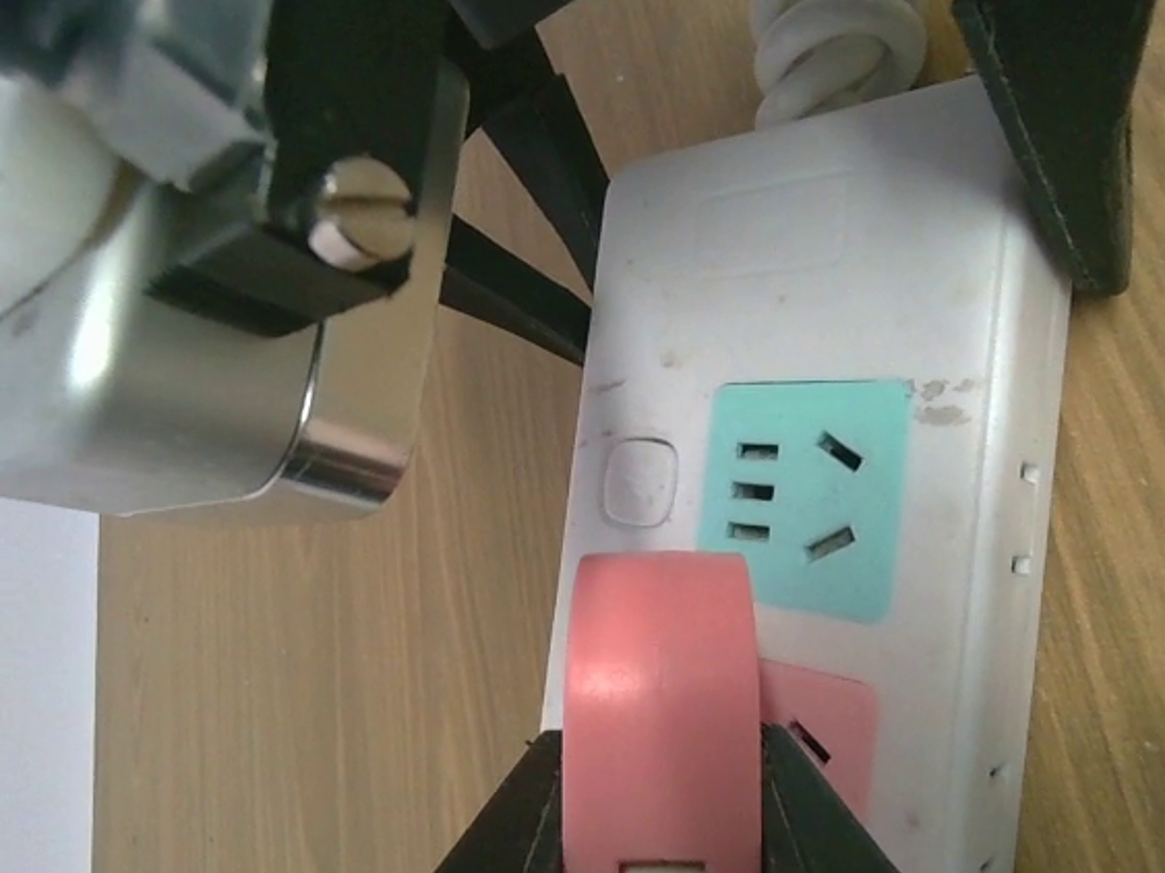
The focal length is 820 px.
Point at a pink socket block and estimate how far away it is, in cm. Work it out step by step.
Location: (665, 758)
Endpoints: (563, 763), (760, 763)
Apparent span = 760 − 563 = 197 px
Physical span ≈ 1.6 cm
Depth = focal length × physical span / apparent span = 820 × 1.6 / 197 = 6.7 cm
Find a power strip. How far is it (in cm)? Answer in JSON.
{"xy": [830, 338], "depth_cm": 11.9}
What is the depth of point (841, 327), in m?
0.119
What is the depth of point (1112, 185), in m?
0.095
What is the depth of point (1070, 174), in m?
0.093
